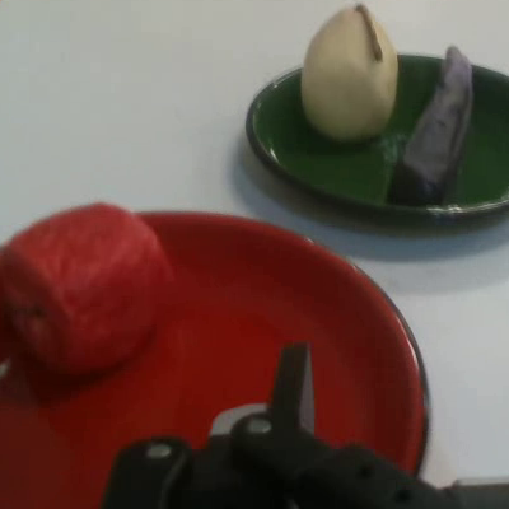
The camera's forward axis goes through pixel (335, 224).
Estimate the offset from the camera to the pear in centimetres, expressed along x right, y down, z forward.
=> (0.9, -10.7, 51.0)
